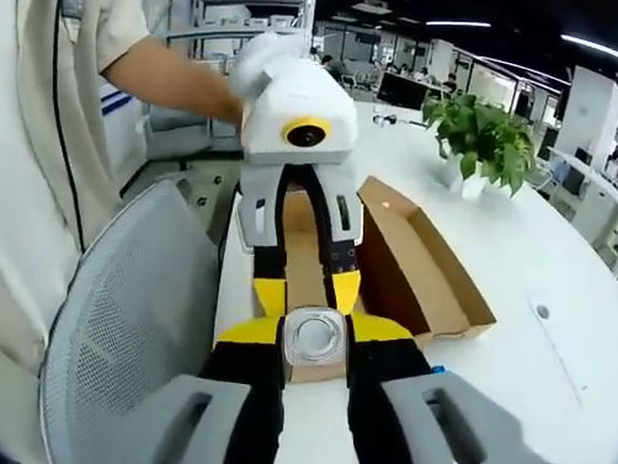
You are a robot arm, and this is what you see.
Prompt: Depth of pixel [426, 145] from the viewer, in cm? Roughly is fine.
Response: Roughly 101 centimetres.

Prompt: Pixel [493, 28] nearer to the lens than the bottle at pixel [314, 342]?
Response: Nope

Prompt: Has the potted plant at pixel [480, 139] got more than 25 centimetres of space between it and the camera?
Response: Yep

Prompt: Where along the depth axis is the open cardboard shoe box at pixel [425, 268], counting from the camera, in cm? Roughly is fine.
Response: I'd say 40 centimetres.

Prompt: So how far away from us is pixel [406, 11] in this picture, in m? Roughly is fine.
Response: Looks like 3.95 metres.

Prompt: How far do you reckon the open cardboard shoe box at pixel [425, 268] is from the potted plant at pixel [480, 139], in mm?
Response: 401 millimetres or so.

